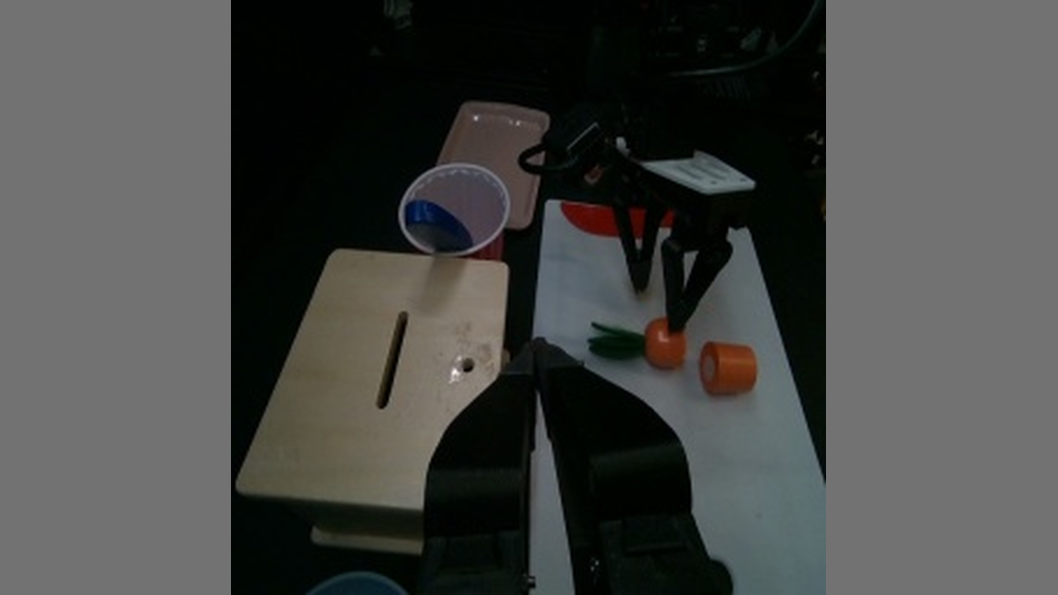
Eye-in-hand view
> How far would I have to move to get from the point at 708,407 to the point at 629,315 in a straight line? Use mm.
107 mm
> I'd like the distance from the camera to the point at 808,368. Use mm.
393 mm
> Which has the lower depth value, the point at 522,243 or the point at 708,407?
The point at 708,407
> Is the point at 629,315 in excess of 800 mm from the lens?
No
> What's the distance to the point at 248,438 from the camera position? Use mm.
345 mm
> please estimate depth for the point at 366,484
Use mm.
212 mm
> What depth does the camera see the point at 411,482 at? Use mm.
214 mm
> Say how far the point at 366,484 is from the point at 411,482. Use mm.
26 mm
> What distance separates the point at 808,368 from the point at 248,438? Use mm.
576 mm
